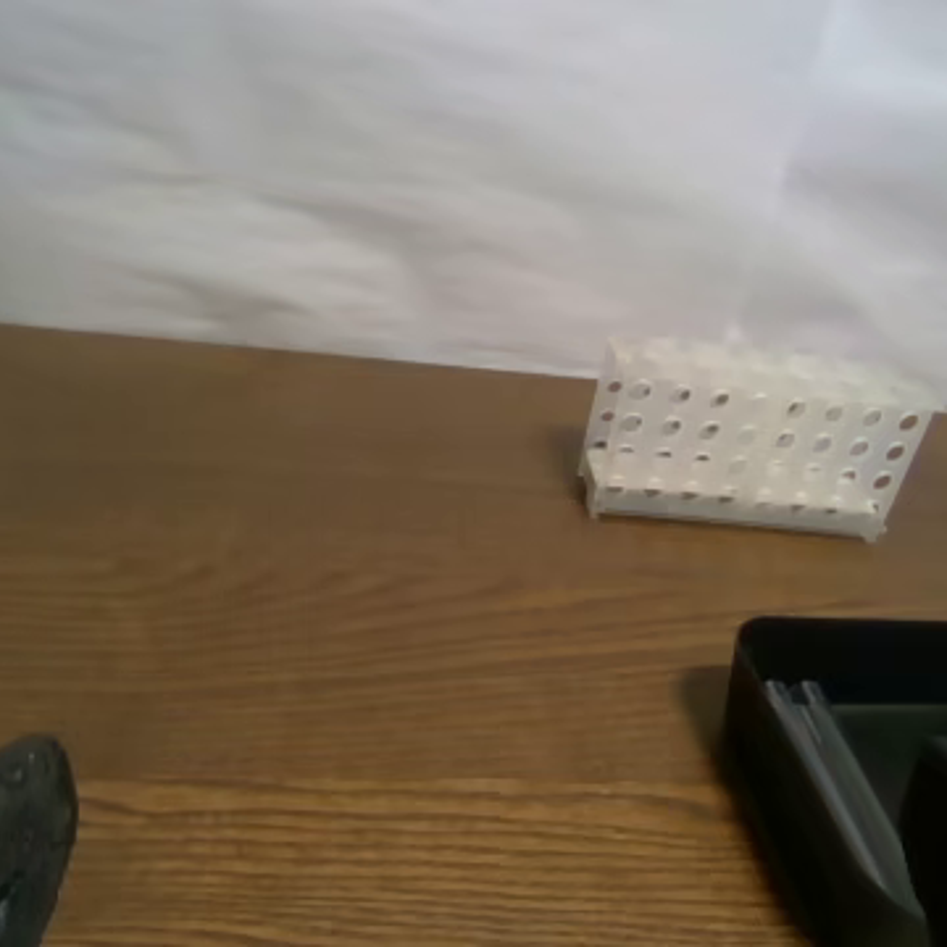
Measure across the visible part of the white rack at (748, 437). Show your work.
Actual span: about 10.0 cm
Opposite edges: (751, 524), (767, 356)
Apparent span = sqrt((767 - 751)^2 + (524 - 356)^2) = 169 px
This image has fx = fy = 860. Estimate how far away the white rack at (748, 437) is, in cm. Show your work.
Depth = focal length * actual span / apparent span = 860 * 10.0 / 169 = 50.9 cm
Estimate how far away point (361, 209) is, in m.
0.589
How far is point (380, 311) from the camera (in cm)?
62.9
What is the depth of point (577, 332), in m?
0.650
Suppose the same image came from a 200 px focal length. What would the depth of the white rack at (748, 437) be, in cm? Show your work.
Depth = focal length * actual span / apparent span = 200 * 10.0 / 169 = 11.8 cm
